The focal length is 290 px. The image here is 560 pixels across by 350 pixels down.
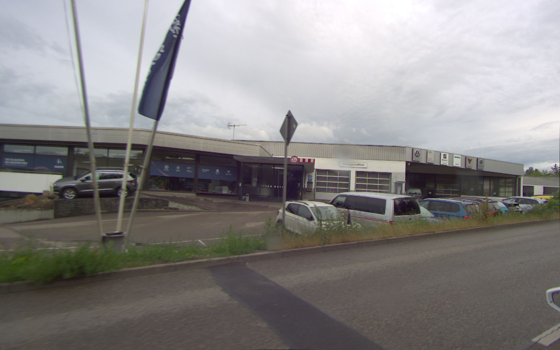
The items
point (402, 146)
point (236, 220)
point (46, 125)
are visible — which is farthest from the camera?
point (402, 146)

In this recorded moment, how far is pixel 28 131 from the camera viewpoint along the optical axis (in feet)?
66.0

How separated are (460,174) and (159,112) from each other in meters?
40.3

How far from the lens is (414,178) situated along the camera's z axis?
37954mm

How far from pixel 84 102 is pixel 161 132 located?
14473mm

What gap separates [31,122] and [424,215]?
81.9 ft

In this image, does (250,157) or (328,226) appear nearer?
(328,226)

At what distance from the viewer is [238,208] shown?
63.6 ft

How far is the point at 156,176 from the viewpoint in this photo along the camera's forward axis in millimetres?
21556

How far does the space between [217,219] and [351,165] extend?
17.7 metres

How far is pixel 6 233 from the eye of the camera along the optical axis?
1063 cm

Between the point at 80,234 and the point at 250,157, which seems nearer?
the point at 80,234

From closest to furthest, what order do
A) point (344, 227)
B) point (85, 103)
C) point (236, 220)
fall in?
point (85, 103), point (344, 227), point (236, 220)

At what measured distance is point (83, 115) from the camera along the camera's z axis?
6.04 meters

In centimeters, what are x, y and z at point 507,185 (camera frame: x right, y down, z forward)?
(2863, 104, 3658)

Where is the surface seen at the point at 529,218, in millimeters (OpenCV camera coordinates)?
(9565, 1525, 11110)

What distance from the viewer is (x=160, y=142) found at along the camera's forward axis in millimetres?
19823

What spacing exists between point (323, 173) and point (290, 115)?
2321 cm

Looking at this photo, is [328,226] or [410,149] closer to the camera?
[328,226]

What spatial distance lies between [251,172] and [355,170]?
1062 cm

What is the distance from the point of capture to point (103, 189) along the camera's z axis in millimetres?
17145

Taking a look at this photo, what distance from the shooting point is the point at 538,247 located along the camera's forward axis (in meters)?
6.52

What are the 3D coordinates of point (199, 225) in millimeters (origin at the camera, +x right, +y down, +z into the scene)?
(-3914, 2174, 13506)
